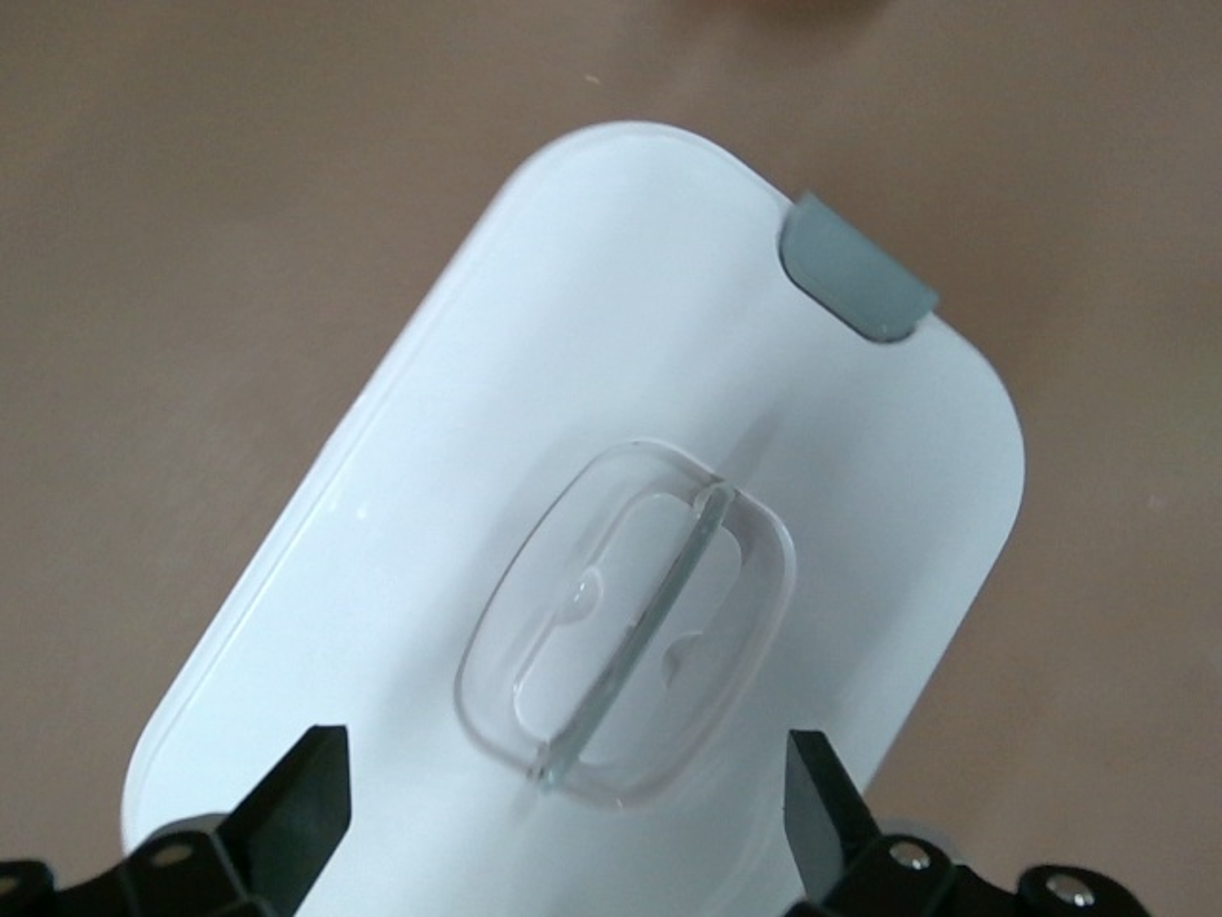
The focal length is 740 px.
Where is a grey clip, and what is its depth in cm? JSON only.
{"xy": [829, 258], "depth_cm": 28.4}
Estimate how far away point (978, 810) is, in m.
0.455
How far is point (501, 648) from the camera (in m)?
0.261
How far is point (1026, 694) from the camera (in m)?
0.446
